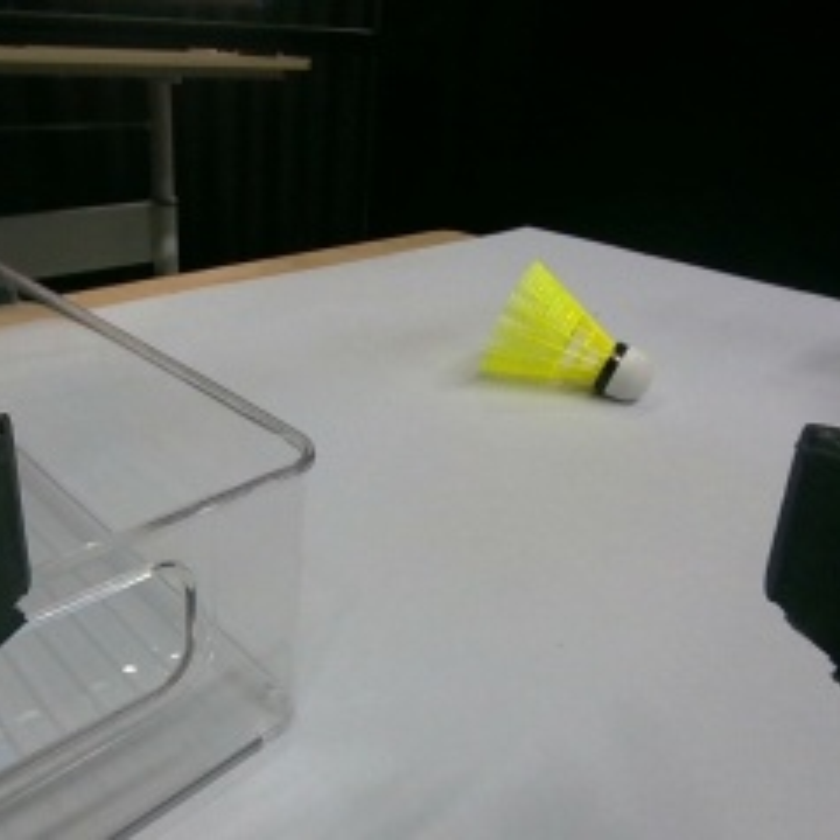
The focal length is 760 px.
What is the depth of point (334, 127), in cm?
218.7
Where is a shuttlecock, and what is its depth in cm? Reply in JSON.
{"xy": [554, 348], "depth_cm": 38.8}
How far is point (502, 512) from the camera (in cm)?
28.9
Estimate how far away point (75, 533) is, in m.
0.261
